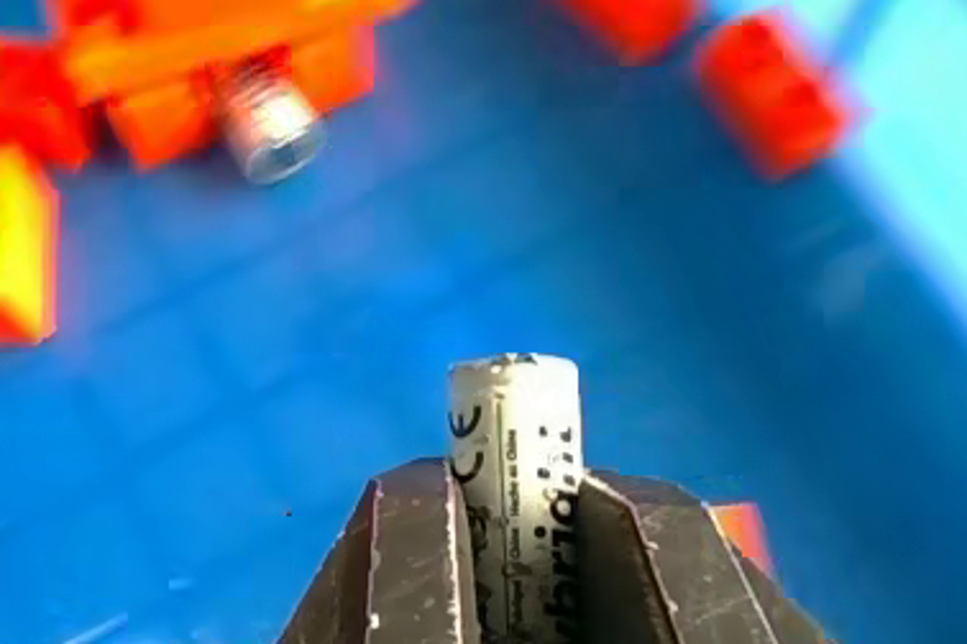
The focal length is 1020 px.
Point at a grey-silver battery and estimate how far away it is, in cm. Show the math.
Pixel: (269, 123)
Edges: (232, 66), (297, 170)
Size in the image = √((297 - 232)² + (170 - 66)²) = 123 px
Physical size ≈ 2.2 cm
Distance from the camera = focal length · physical size / size in the image = 1020 · 2.2 / 123 = 18.2 cm
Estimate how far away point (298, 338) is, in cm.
18.9
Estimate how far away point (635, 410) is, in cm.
18.4
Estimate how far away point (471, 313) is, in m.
0.19
